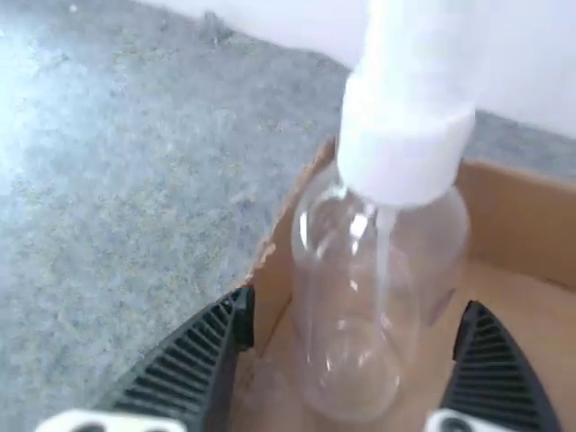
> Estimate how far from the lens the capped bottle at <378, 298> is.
Around 103 mm
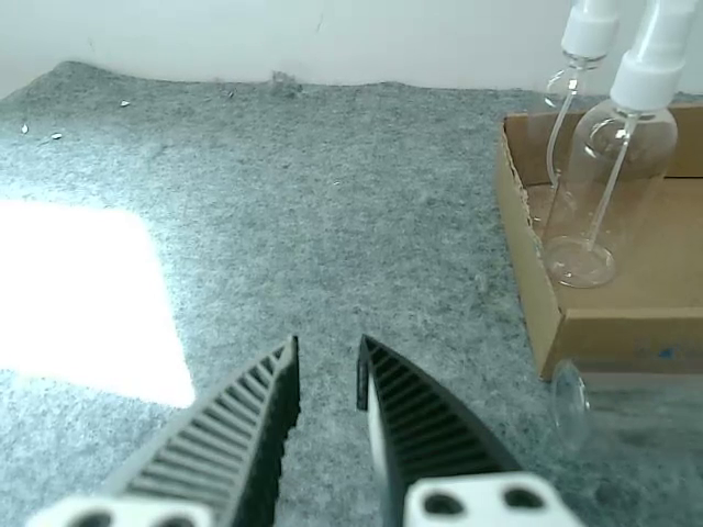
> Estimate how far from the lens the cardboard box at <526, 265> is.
Around 255 mm
